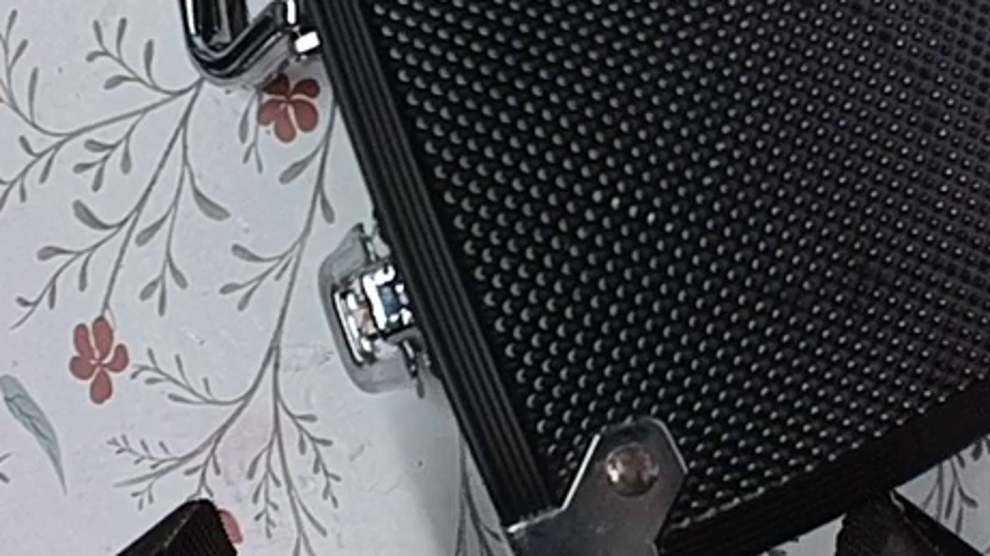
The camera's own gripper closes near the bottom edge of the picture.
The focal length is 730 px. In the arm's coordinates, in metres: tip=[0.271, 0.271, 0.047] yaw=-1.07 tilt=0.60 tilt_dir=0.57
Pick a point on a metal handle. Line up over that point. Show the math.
Metal handle: pixel (230, 46)
Going straight down, the gripper lands at: (537, 545)
Gap right in the picture ≈ -0.064 m
Gap up in the picture ≈ 0.089 m
Picture right, in the arm's axes = (cos(yaw), sin(yaw)) = (cos(-1.07), sin(-1.07)) = (0.480, -0.877)
Picture up, in the arm's axes = (-sin(yaw), cos(yaw)) = (0.877, 0.480)
Move = gap right × picture right + gap up × picture up = -0.064 × (0.480, -0.877) + 0.089 × (0.877, 0.480) = (0.047, 0.099) m
Goal = tip + move = (0.271, 0.271) + (0.047, 0.099) = (0.318, 0.370) m
Distance to move = √(0.047² + 0.099²) = 0.110 m
Lined up before the move (within 0.02 m)? 0.110 ≥ 0.02, so no
